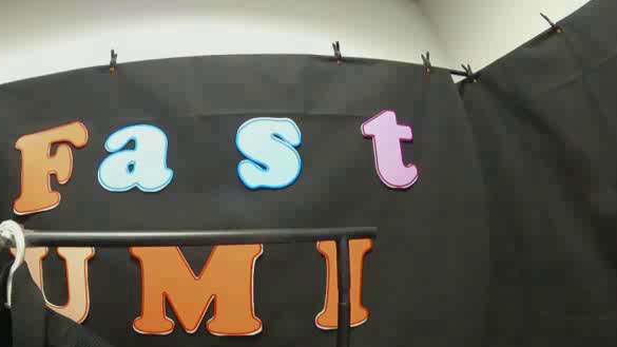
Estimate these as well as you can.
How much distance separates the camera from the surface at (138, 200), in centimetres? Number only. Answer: 90.3
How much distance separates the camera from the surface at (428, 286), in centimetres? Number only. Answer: 103.1
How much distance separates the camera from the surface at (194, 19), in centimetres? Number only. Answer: 160.5
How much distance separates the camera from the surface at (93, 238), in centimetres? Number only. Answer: 28.8
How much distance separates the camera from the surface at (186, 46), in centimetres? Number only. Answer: 117.6
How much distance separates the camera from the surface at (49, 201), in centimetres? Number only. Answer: 83.0
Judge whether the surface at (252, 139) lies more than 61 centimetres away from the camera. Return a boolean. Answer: True
